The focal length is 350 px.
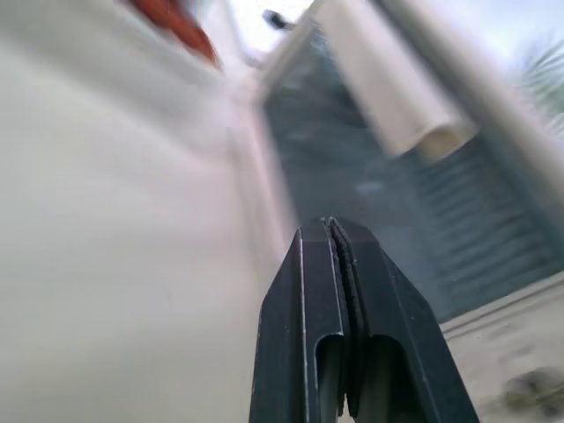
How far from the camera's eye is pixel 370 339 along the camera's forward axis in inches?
2.26

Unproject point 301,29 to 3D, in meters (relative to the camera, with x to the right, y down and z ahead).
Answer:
(0.020, -0.150, 0.286)

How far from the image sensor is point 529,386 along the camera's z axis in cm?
12.0

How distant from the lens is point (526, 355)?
12.2cm

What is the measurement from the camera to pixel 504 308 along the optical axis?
0.130m

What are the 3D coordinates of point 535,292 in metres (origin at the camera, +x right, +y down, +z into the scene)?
(0.092, 0.029, 0.124)

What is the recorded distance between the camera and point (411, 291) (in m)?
0.066

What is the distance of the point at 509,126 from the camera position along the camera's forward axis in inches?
5.24

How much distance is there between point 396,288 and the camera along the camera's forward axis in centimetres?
6.5

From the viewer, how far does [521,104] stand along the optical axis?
0.131 meters

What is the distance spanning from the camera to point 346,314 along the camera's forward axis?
0.201 ft

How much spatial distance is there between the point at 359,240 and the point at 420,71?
0.121m

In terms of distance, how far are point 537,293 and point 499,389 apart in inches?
1.47

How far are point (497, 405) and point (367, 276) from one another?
0.342 feet

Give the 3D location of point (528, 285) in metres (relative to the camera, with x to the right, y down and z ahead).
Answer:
(0.093, 0.027, 0.129)

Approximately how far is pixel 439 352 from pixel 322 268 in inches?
0.97
